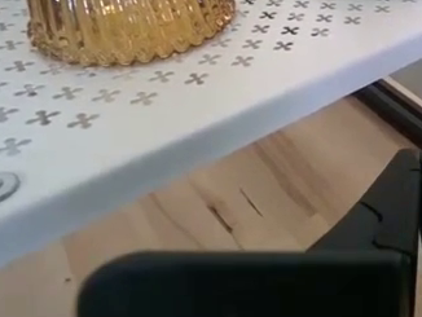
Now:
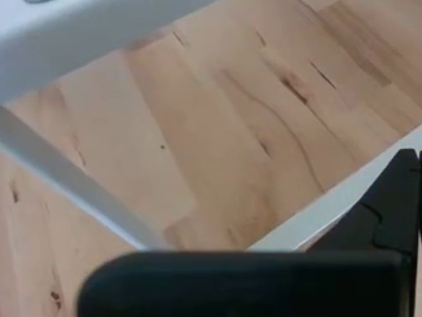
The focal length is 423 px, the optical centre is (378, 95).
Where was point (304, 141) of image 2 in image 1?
hidden
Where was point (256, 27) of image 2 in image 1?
hidden
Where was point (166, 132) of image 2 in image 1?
[75, 262]
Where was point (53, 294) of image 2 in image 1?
out of view
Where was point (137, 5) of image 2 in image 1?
[79, 203]
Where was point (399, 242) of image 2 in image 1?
on the gripper
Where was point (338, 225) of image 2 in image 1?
on the gripper
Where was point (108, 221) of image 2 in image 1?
out of view
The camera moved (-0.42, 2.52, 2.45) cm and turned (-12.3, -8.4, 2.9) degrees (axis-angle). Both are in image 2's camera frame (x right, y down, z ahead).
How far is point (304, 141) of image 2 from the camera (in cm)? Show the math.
In image 1: hidden, so can't triangulate
Estimated depth ~ 24.2 cm
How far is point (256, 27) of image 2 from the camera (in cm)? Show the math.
In image 1: hidden, so can't triangulate
Estimated depth ~ 31.0 cm
